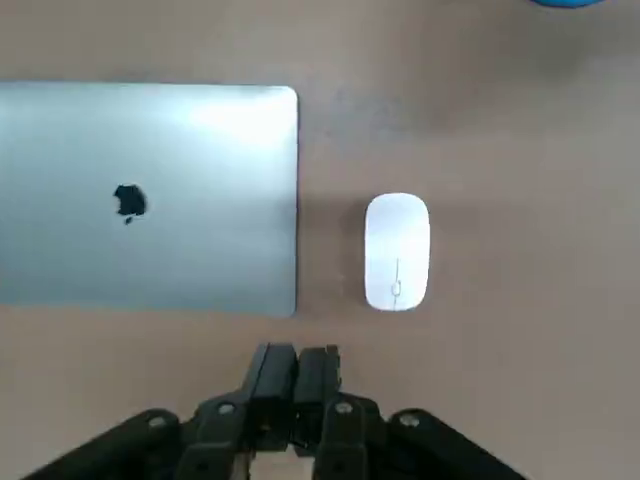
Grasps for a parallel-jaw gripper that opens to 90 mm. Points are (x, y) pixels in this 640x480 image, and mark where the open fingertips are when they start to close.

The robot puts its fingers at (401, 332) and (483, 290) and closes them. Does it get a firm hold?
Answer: No

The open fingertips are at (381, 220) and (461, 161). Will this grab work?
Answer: No

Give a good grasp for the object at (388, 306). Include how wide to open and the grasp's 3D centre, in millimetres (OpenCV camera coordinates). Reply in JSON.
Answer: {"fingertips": [[353, 252], [437, 251]], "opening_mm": 80, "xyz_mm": [68, 8, 365]}

